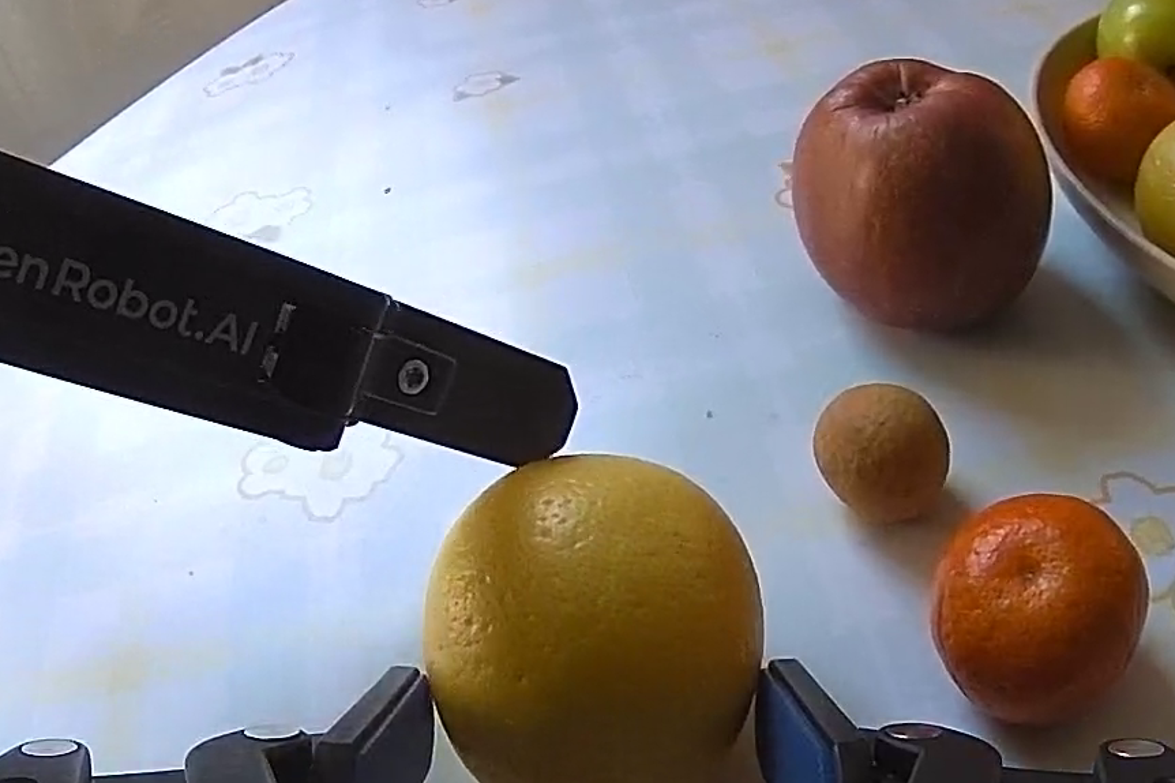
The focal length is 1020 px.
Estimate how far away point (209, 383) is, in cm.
9.9
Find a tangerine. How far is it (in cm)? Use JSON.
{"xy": [1038, 598], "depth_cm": 15.1}
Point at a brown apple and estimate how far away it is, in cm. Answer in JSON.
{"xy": [916, 167], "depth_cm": 20.6}
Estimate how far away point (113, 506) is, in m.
0.26
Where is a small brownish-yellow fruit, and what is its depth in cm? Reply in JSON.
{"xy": [879, 437], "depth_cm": 19.1}
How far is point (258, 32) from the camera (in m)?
0.49
